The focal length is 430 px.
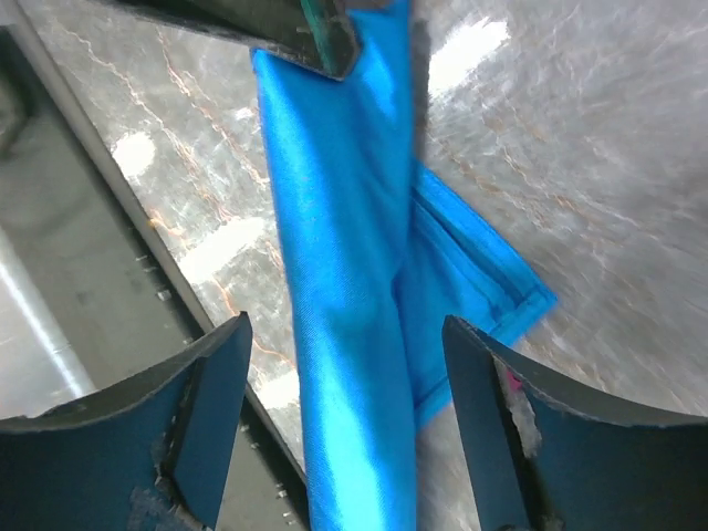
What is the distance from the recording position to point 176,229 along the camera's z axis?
234mm

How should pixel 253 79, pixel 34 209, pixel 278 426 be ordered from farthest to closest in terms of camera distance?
1. pixel 34 209
2. pixel 278 426
3. pixel 253 79

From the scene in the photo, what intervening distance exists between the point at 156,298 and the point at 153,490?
19.8cm

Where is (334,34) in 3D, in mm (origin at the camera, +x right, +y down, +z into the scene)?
(-5, -73, 135)

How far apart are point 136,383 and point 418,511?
0.573 feet

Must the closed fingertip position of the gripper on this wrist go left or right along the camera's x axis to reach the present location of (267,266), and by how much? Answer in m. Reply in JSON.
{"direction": "left", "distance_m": 0.040}

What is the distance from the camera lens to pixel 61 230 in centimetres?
27.6

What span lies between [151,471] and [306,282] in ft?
0.294

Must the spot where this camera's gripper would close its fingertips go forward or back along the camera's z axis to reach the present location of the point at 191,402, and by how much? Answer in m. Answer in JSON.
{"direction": "back", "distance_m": 0.056}

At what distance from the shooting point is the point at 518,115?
5.81 inches

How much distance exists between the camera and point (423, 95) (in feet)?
0.524

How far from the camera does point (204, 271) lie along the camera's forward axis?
233mm

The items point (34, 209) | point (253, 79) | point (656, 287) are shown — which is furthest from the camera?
point (34, 209)

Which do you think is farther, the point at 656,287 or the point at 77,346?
the point at 77,346

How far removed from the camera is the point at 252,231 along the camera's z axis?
211 millimetres

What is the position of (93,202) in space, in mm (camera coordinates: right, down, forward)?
(-155, -38, 257)

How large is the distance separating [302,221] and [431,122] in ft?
0.201

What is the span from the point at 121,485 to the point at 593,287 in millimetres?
150

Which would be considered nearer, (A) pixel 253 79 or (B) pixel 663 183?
(B) pixel 663 183

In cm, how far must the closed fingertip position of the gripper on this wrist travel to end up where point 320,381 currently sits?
3.0

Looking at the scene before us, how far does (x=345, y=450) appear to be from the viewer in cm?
17.1

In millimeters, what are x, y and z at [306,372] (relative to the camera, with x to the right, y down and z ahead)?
(-18, 41, 169)

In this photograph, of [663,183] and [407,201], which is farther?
[407,201]

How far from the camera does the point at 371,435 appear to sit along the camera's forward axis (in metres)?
0.168

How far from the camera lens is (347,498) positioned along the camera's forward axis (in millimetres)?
177

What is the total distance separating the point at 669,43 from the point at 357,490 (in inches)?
7.38

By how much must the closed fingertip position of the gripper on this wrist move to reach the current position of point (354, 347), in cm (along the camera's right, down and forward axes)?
(0.3, 0.9, 1.1)
